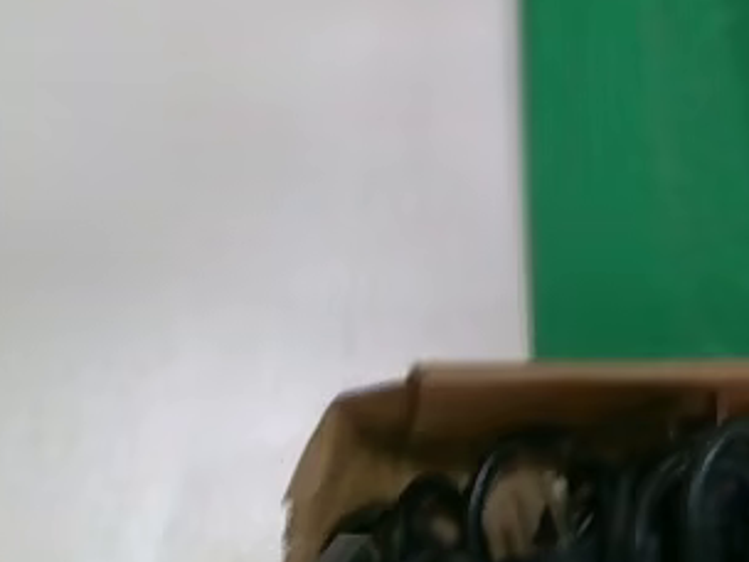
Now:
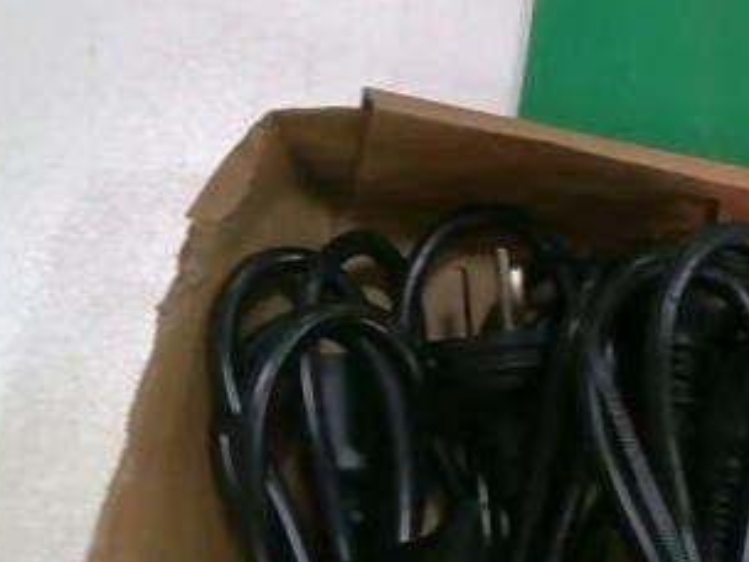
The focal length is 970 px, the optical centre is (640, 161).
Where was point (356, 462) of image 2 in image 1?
out of view
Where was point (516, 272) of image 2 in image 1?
[559, 482]
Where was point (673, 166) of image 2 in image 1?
[675, 373]
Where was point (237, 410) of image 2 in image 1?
out of view
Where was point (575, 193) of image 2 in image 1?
[596, 407]
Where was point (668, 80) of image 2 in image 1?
[653, 276]
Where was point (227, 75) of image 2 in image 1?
[282, 355]
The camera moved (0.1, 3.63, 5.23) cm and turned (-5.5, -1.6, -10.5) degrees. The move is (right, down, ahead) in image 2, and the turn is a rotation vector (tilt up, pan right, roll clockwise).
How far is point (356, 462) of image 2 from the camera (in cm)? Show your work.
Same point in image 1: out of view, so can't triangulate
Estimated depth ≈ 21.7 cm
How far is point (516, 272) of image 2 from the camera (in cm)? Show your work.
Same point in image 1: (559, 482)
Lens distortion: small
With the camera's turn undone = (559, 482) rotated by (5.5, 1.6, 10.5) degrees = (541, 364)
Disparity in y = 364 - 272 = 92 px
Pixels from centre = 364 - 161 = 203 px
Depth = (focal length · move down - pixels from centre · move ahead) / disparity = (970 · 3.63 - 203 · 5.23) / 92 = (3521.1 - 1061.69) / 92 = 2459.41 / 92 = 26.7 cm
